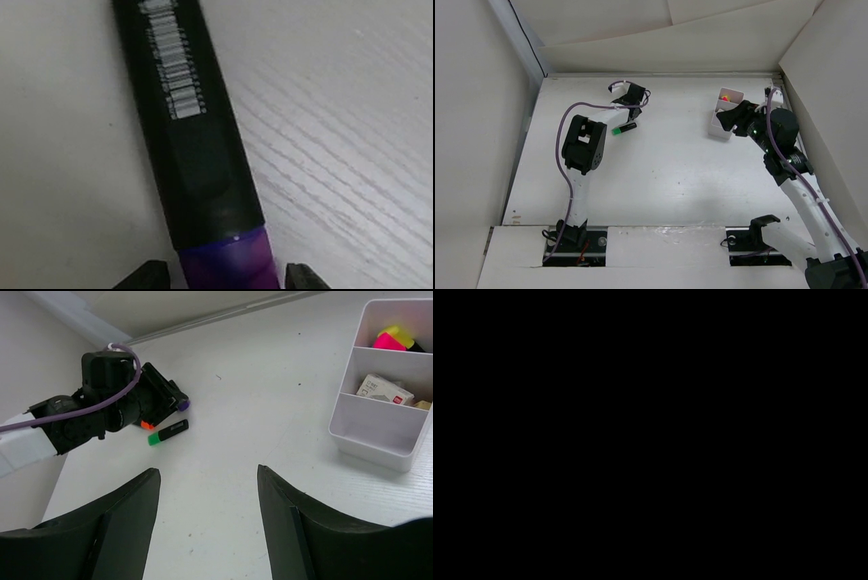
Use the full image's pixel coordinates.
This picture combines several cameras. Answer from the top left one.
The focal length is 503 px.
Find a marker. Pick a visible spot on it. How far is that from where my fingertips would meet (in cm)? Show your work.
Where the fingertips would meet: pixel (224, 272), depth ≈ 14.9 cm
Marker: pixel (194, 147), depth ≈ 13.7 cm
Ahead = object depth − fingertip depth = 13.7 − 14.9 = -1.2 cm
Right of the fingertips ≈ -0.8 cm
Down from the fingertips ≈ -3.5 cm
Distance = √(ahead² + right² + down²) = √((-1.2)² + (-0.8)² + (-3.5)²) = 3.8 cm
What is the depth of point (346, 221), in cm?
16.3
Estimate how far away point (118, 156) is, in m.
0.148
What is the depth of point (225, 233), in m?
0.139
